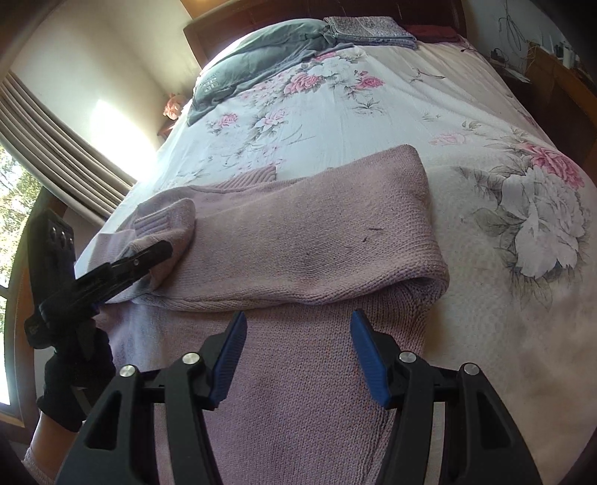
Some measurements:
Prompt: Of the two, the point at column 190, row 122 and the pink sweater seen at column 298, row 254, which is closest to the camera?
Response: the pink sweater seen at column 298, row 254

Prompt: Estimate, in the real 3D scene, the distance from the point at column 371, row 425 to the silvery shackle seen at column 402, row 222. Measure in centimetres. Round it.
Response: not found

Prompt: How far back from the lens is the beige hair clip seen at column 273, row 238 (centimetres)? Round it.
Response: not in the image

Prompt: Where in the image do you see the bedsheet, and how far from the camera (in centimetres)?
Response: column 373, row 111, 47 cm

